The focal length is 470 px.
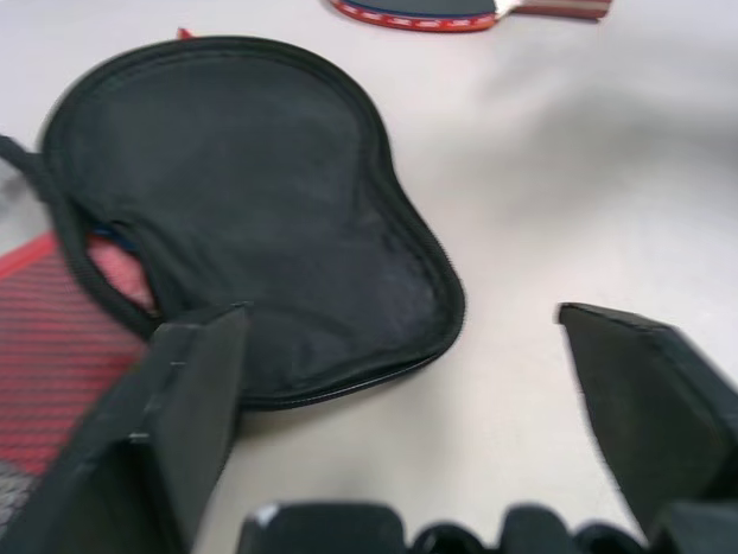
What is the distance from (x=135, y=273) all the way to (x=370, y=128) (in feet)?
0.464

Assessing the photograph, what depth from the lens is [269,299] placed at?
6.92 inches

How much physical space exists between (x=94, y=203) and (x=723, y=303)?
0.278 metres

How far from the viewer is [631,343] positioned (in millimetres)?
77

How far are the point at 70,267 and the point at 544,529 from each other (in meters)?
0.188

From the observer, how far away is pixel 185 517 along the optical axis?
0.219 feet

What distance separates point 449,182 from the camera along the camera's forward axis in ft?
0.792

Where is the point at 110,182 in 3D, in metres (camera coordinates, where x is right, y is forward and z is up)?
(-0.122, 0.219, 0.045)

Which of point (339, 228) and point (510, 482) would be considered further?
point (339, 228)

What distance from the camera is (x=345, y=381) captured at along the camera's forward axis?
0.156m

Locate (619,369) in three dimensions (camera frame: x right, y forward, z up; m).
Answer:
(0.043, 0.080, -0.016)

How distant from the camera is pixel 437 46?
356 millimetres

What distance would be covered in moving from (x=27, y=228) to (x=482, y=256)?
0.200 meters

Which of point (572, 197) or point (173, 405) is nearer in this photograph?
point (173, 405)

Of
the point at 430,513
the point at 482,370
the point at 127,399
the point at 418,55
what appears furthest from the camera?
the point at 418,55

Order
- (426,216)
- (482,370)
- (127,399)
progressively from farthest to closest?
(426,216) > (482,370) > (127,399)

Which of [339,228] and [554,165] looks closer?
[339,228]

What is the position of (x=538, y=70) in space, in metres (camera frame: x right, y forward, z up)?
(0.122, 0.335, 0.149)

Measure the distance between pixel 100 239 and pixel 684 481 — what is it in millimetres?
204

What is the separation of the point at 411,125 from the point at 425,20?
0.510 feet

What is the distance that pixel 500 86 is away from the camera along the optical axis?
316mm

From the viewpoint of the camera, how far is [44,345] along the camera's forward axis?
0.529ft

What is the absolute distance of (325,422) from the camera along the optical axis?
156 mm
